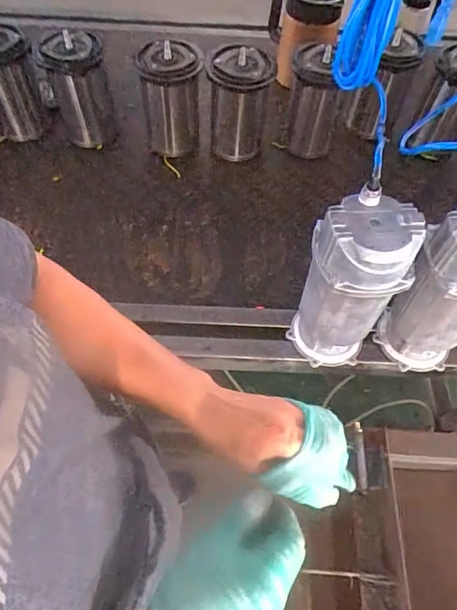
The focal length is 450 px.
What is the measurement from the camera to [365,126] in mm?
1122

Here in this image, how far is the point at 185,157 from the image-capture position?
1.06 m

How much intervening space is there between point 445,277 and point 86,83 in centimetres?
80.3

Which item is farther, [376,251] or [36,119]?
[36,119]

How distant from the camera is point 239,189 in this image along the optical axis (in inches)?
40.59

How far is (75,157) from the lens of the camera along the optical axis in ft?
3.58

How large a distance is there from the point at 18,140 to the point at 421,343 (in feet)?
3.25

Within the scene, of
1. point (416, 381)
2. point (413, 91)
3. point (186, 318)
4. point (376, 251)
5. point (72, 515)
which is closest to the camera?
point (72, 515)

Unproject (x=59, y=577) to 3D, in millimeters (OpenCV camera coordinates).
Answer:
(-112, 180, 298)

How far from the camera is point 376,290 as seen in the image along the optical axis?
59.0cm

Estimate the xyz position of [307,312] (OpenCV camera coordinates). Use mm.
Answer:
(124, 12, 712)

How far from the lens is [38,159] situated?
42.73 inches

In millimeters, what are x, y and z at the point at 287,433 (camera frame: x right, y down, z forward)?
(55, 120, 423)

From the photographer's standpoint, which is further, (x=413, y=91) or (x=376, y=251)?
(x=413, y=91)

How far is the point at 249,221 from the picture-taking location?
986mm

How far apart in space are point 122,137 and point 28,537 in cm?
97.4

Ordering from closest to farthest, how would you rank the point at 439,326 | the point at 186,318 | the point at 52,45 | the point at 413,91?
the point at 439,326 < the point at 186,318 < the point at 52,45 < the point at 413,91

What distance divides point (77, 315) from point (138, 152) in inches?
28.29

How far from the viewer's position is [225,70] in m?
0.91

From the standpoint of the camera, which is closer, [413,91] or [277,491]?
[277,491]

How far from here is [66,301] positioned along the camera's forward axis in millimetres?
464

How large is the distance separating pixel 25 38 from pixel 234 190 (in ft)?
1.76

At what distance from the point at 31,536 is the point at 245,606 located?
166 mm
